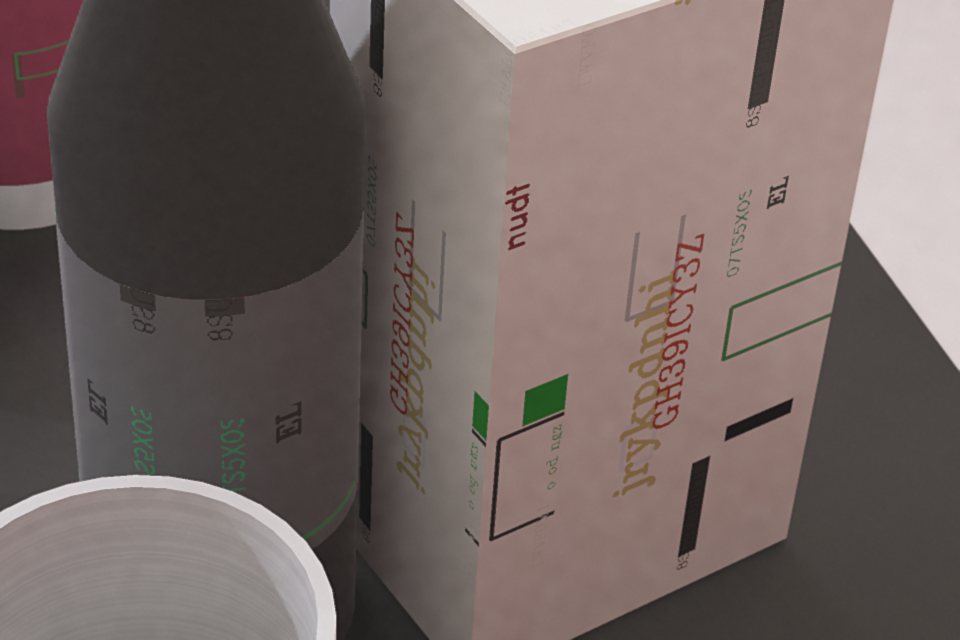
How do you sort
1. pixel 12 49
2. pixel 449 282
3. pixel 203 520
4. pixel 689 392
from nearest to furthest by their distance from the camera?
pixel 203 520 < pixel 449 282 < pixel 689 392 < pixel 12 49

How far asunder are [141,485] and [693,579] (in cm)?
16.9

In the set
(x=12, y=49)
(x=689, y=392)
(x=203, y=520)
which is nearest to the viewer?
(x=203, y=520)

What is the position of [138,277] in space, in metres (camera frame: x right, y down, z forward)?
(-0.063, -0.008, 0.416)

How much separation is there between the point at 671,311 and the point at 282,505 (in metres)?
0.089

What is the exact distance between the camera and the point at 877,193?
222.6cm

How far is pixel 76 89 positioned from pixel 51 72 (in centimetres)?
18.4

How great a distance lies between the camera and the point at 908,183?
2.241 meters

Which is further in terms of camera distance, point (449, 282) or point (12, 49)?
point (12, 49)

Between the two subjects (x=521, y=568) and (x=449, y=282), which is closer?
(x=449, y=282)

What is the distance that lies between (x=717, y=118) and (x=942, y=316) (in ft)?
5.574

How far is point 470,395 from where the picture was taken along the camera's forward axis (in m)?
0.448

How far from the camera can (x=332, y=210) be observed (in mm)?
420

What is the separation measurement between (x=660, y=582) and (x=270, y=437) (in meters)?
0.117

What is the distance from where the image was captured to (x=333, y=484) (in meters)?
0.467

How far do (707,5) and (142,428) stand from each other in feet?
0.451

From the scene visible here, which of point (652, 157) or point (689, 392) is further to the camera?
point (689, 392)

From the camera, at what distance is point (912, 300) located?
2100mm

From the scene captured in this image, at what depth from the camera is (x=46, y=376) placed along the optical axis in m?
0.569

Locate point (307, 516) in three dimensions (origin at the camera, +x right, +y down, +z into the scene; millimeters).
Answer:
(-36, 41, 465)

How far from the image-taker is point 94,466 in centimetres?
46.0

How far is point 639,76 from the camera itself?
410 mm

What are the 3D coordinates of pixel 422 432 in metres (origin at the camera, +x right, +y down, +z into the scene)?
(-0.012, 0.024, 0.473)
